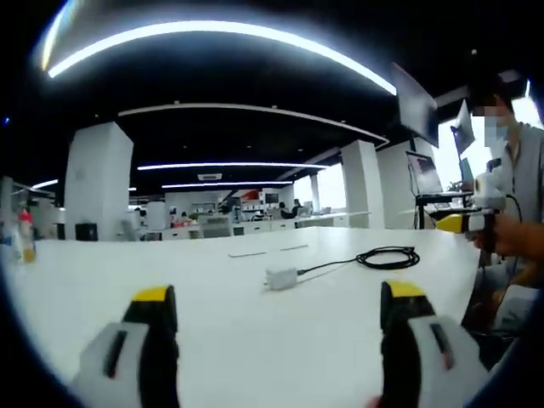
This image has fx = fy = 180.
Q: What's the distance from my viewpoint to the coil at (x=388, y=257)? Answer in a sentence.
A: The coil at (x=388, y=257) lies at roughly 0.36 m from the camera.
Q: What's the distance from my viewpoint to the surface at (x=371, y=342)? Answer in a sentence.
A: The surface at (x=371, y=342) lies at roughly 0.11 m from the camera.
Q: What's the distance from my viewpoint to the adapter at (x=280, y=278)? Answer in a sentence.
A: The adapter at (x=280, y=278) lies at roughly 0.28 m from the camera.
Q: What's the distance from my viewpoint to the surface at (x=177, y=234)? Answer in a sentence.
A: The surface at (x=177, y=234) lies at roughly 2.14 m from the camera.
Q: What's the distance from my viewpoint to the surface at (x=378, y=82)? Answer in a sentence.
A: The surface at (x=378, y=82) lies at roughly 1.80 m from the camera.
